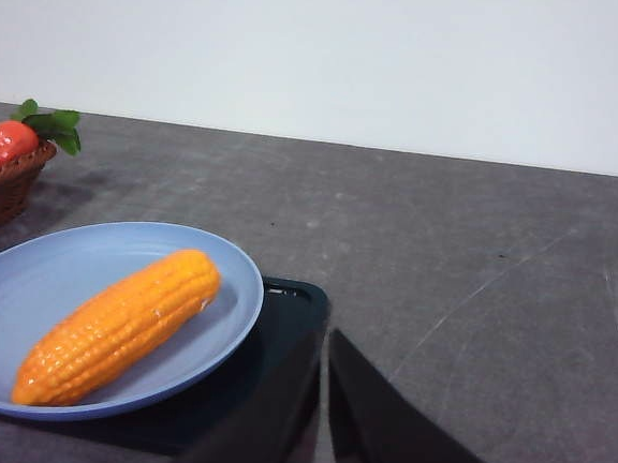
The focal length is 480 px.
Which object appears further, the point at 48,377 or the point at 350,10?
the point at 350,10

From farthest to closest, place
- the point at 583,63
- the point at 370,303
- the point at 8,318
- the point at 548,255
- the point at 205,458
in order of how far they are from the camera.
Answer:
the point at 583,63
the point at 548,255
the point at 370,303
the point at 8,318
the point at 205,458

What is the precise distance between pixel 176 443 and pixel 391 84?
58.9 cm

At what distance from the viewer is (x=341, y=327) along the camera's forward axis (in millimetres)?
358

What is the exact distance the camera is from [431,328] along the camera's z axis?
0.363 metres

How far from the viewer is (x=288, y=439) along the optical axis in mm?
74

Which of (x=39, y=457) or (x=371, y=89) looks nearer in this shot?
(x=39, y=457)

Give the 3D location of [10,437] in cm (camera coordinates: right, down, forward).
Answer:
(-15.7, 10.9, 25.9)

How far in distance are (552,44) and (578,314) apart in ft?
1.378

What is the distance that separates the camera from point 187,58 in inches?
29.60

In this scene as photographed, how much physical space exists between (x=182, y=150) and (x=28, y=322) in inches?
15.41

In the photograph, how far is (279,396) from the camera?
0.086 metres

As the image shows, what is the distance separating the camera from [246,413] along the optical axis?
8.1 cm

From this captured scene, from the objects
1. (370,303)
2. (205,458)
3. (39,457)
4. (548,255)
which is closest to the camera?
(205,458)

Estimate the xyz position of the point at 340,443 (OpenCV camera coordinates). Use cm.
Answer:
(0.6, 4.3, 9.8)

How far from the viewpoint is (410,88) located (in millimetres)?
704

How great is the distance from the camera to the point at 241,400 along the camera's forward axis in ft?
0.941

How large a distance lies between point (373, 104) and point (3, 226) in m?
0.502

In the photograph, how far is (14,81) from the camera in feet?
2.725

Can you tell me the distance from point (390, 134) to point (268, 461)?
0.711m

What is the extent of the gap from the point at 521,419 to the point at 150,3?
2.376 ft

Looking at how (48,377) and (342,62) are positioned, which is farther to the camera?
(342,62)

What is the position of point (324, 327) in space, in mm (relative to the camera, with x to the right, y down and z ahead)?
(11, 70, 354)
